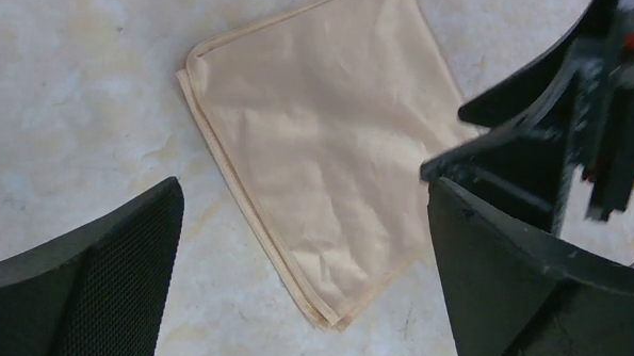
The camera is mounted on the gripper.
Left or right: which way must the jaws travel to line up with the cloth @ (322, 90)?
My answer: right.
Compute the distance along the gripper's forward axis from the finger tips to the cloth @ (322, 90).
About 8.1 inches along the axis.
